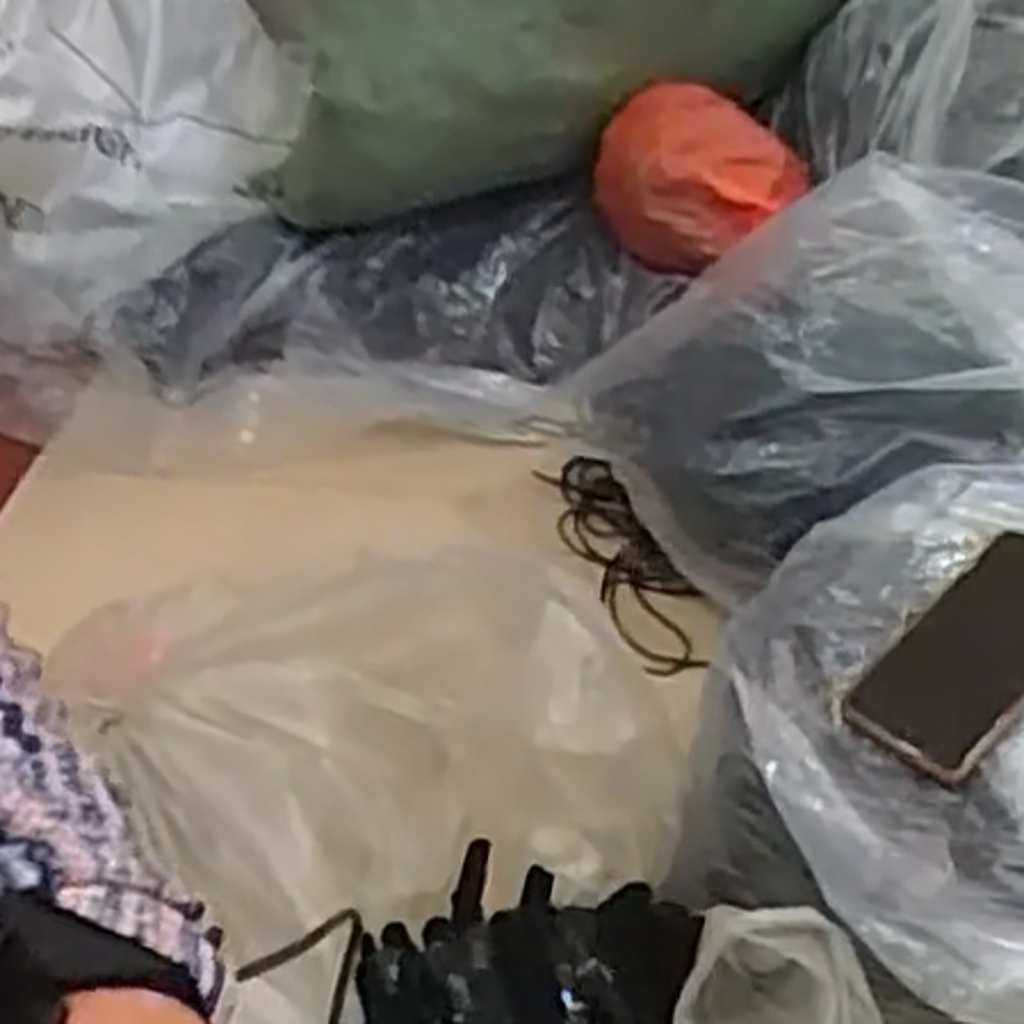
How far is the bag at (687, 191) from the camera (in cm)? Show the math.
Edges: (618, 245), (768, 127)
Actual size ~ 15.0 cm
Apparent size = sqrt((768 - 618)**2 + (245 - 127)**2) = 191 px
Focal length ~ 1420 px
Depth = focal length * actual size / apparent size = 1420 * 15.0 / 191 = 111.5 cm
